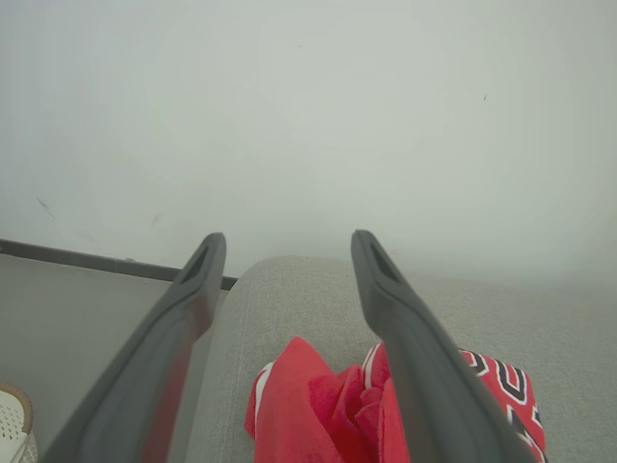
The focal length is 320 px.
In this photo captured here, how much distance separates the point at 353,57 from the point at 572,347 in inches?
22.75

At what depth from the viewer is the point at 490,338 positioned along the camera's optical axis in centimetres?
44.0

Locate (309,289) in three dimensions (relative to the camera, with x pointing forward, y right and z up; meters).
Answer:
(0.466, 0.001, -0.084)

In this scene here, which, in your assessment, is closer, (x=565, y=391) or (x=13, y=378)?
(x=565, y=391)

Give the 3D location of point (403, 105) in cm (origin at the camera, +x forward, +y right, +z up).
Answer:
(66.4, 18.3, 24.5)

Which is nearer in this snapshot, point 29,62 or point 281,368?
point 281,368

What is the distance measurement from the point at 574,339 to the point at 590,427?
0.158m

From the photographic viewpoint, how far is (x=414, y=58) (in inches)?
24.40

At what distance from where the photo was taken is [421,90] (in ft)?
2.132

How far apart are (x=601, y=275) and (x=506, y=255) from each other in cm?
30.4

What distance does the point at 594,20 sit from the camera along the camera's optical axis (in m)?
0.597

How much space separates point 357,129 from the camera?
0.685 m

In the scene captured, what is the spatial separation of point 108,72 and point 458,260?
3.029ft

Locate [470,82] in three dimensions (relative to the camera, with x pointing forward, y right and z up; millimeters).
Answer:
(646, 301, 278)

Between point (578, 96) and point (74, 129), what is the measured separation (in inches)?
40.44

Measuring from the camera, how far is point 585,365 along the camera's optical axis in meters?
0.428

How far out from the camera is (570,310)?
0.535 metres

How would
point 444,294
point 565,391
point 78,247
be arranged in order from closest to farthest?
point 565,391 < point 444,294 < point 78,247

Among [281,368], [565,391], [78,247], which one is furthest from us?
[78,247]

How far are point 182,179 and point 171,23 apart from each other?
0.986 feet

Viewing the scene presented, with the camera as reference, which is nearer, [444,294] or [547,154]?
[444,294]

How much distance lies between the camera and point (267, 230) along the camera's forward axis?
0.809 meters

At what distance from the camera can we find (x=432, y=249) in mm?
862
